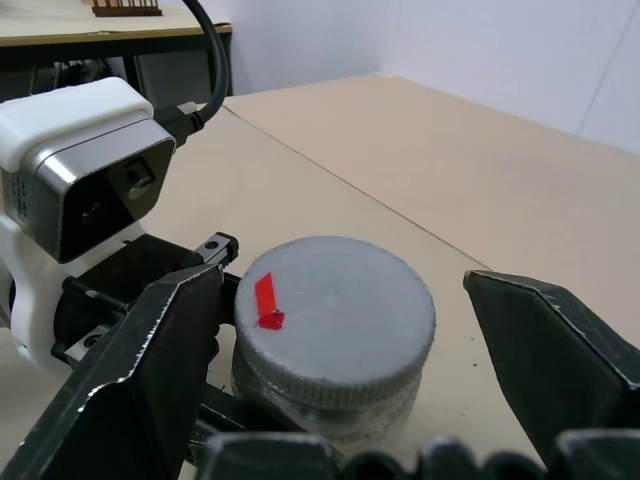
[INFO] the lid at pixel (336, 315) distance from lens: 3.9in
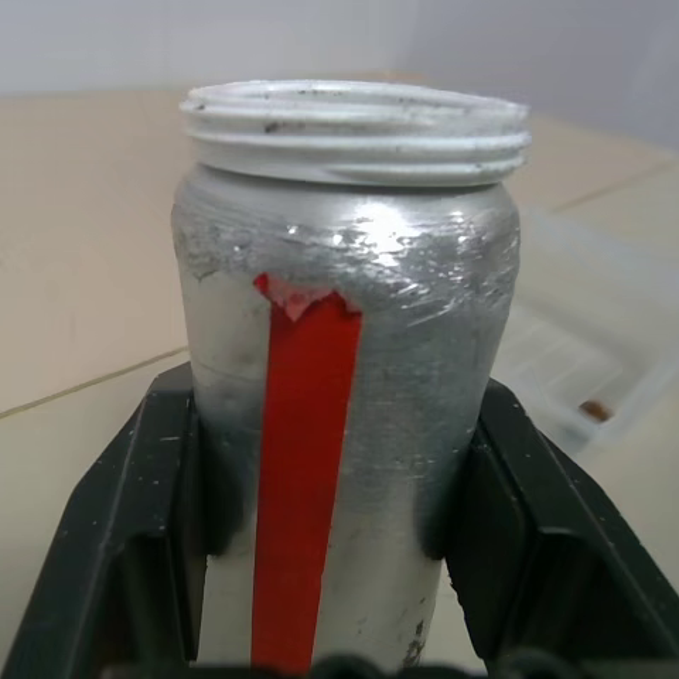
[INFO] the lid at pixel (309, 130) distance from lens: 2.3in
